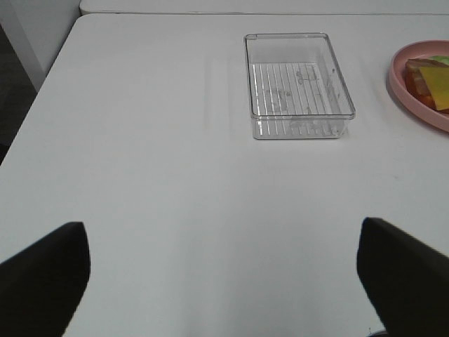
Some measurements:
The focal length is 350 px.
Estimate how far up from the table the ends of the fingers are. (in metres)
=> roughly 0.241 m
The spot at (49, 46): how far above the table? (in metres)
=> roughly 0.016 m
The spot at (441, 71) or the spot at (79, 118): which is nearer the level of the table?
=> the spot at (79, 118)
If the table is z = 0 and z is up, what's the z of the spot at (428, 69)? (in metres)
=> roughly 0.035 m
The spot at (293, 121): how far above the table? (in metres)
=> roughly 0.033 m
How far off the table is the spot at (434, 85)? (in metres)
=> roughly 0.033 m
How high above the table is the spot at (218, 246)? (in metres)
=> roughly 0.000 m
